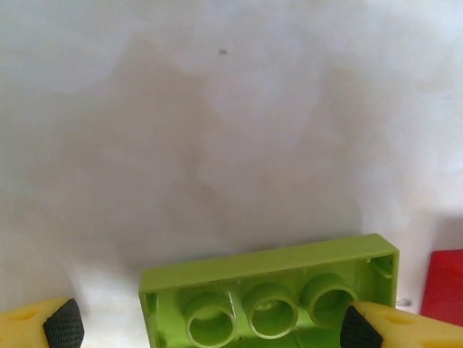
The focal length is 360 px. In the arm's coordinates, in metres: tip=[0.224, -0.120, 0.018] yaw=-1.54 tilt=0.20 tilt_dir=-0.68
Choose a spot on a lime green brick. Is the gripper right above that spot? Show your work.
Lime green brick: pixel (226, 317)
Spot straight below the gripper: (210, 317)
Offset right in the image ≈ 0.004 m
Offset up in the image ≈ 0.000 m
Image right, in the arm's axes = (cos(yaw), sin(yaw)) = (cos(-1.54), sin(-1.54)) = (0.031, -1.000)
Image up, in the arm's axes = (-sin(yaw), cos(yaw)) = (1.000, 0.031)
Move = offset right * image right + offset up * image up = 0.004 * (0.031, -1.000) + 0.000 * (1.000, 0.031) = (0.000, -0.004) m
Goal = tip + move = (0.224, -0.120) + (0.000, -0.004) = (0.224, -0.124) m
Distance to move = sqrt(0.000^2 + (-0.004)^2) = 0.004 m
Lined up (within 0.02 m)? 0.004 < 0.02, so yes
